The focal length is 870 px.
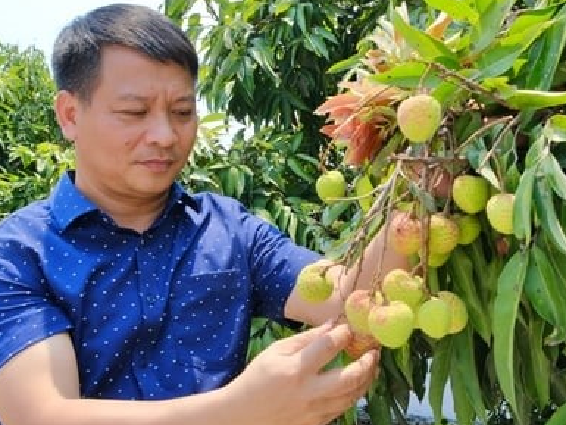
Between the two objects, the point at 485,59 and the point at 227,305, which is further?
the point at 227,305

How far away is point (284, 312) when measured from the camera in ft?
3.98

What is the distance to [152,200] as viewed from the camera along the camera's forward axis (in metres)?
1.19

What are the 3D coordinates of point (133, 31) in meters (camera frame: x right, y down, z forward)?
(-0.19, -0.23, 1.09)

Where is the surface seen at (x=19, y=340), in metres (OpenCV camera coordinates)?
(-0.29, 0.14, 0.97)

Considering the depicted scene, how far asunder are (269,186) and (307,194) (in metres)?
0.11

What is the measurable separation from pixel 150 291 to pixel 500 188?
1.85 feet

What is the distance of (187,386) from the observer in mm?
1107

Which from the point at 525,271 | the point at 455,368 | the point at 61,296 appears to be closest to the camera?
the point at 525,271

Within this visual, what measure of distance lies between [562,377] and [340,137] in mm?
316

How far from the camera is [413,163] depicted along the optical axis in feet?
2.54

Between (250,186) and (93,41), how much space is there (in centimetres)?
91

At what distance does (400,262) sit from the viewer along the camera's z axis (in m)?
0.91

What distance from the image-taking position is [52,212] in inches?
45.6

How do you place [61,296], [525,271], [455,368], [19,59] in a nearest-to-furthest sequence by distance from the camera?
[525,271], [455,368], [61,296], [19,59]

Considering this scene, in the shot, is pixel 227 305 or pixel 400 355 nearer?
pixel 400 355

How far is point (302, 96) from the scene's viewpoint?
2.28m

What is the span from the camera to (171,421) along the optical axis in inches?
33.4

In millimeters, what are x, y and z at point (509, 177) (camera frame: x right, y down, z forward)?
(185, -29, 704)

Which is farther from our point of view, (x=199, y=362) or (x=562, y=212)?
(x=199, y=362)

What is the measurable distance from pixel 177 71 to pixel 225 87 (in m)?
1.16

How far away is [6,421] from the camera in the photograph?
3.09 ft

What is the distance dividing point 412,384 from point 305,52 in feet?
4.64
